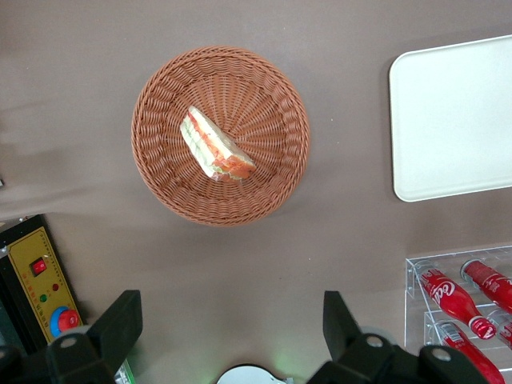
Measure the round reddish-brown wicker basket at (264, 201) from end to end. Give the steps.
Physical size ≈ 28.8 cm
Opposite edges: (220, 46), (220, 226)
Size in pixels = 226 - 46 = 180 px
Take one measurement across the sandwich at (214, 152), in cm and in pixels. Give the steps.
Physical size ≈ 13.9 cm
Opposite edges: (182, 122), (241, 179)
Size in pixels = sqrt((241 - 182)^2 + (179 - 122)^2) = 82 px
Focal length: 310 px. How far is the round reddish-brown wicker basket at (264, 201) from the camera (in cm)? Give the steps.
Depth = focal length * physical size / size in pixels = 310 * 28.8 / 180 = 49.6 cm
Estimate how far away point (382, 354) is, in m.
0.097
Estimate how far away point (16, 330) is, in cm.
50.8
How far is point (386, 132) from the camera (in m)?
0.558
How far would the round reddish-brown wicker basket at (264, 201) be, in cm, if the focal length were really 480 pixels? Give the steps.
Depth = focal length * physical size / size in pixels = 480 * 28.8 / 180 = 76.8 cm
